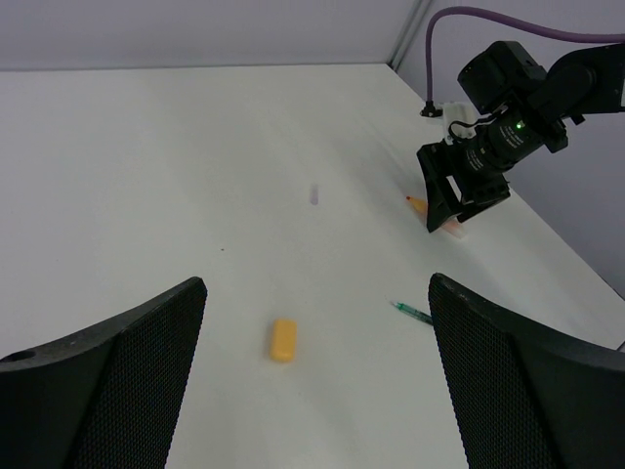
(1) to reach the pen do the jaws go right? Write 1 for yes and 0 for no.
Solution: 1
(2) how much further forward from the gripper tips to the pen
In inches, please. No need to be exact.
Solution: 6 inches ahead.
